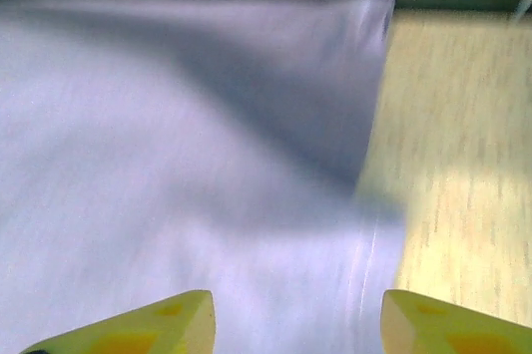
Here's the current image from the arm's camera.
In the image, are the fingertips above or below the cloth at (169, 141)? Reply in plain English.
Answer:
In the image, the fingertips are below the cloth at (169, 141).
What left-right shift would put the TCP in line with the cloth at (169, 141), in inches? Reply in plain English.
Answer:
The sideways correction needed to align the end effector with the cloth at (169, 141) is 2.6 inches to the left.
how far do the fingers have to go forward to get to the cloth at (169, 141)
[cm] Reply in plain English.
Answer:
In the pointing direction, the distance still to close between the jaws and the cloth at (169, 141) is 12.0 centimetres.
